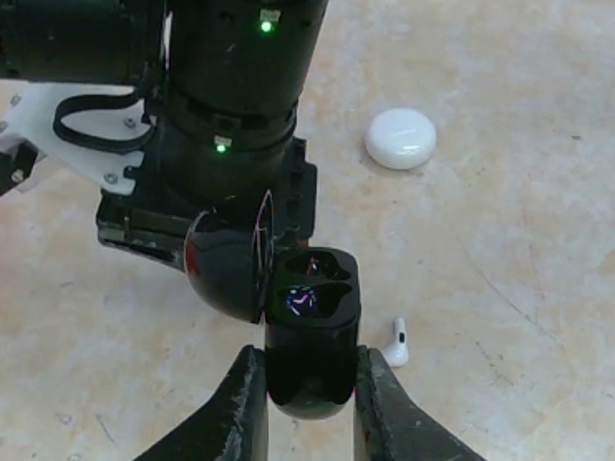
The spot at column 352, row 208 appears at a camera distance of 43.8 cm.
The spot at column 189, row 179 appears at a camera distance of 28.3 cm.
The spot at column 126, row 131 appears at a camera distance of 30.2 cm.
